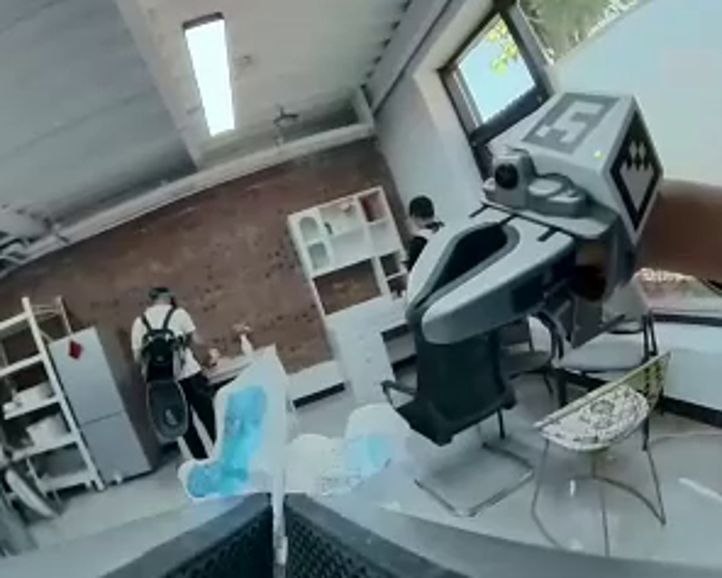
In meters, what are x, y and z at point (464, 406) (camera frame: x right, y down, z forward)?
(0.563, 0.610, 1.922)

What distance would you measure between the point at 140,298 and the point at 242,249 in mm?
1430

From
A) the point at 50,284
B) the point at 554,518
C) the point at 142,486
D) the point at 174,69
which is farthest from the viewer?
the point at 50,284

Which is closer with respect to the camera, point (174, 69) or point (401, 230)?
point (174, 69)

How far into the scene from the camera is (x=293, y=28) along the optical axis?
8.626ft

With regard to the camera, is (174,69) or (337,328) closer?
(174,69)

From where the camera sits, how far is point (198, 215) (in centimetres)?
419.3

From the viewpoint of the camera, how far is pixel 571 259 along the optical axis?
0.719 ft

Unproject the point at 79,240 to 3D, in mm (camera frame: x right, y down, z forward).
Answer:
(-3383, -663, 3641)

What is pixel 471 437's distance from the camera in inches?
103.79

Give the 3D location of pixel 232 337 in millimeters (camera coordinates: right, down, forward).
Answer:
(-1563, 600, 4301)

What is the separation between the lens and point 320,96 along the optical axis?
4047 millimetres

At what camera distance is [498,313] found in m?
0.221

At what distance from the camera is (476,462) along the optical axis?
7.601 feet

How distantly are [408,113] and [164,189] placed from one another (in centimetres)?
280.4

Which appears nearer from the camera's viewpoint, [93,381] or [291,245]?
[93,381]

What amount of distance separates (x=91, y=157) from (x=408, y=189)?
3614mm

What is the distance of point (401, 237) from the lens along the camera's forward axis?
4.829 meters

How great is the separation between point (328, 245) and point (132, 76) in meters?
2.733

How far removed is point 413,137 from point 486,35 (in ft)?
4.377

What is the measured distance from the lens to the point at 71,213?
3.739 meters

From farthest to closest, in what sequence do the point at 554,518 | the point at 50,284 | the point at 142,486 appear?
the point at 50,284
the point at 142,486
the point at 554,518

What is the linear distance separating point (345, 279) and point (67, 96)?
350.0 cm
